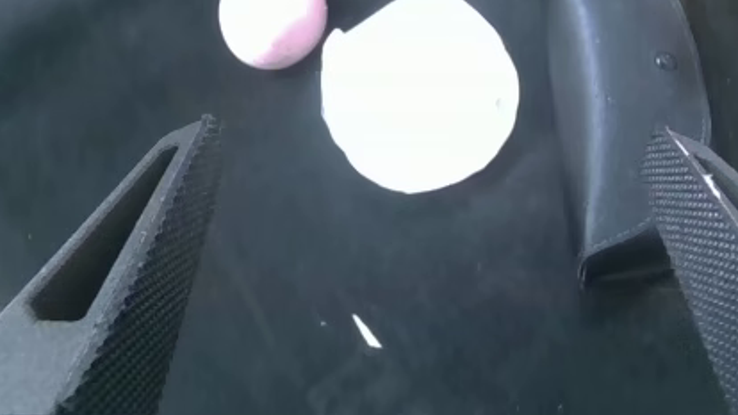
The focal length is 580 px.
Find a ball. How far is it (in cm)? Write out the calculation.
Position in the image: (271, 4)
Edge pixels: (220, 13), (325, 13)
Size in pixels = 325 - 220 = 105 px
Actual size ~ 6.5 cm
Depth = focal length * actual size / size in pixels = 580 * 6.5 / 105 = 35.9 cm
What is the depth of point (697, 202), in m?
0.105
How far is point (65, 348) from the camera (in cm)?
7.4
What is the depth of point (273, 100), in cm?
36.8
